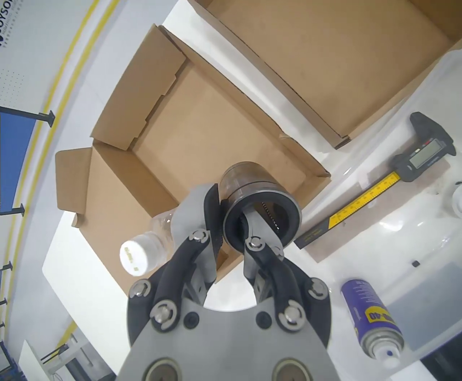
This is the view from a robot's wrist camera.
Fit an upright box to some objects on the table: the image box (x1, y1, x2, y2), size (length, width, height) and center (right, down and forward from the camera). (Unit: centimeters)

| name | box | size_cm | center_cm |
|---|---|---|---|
| blue spray can | [341, 279, 404, 368] | [3.9, 3.7, 11.3] | [16.4, 14.5, 18.9] |

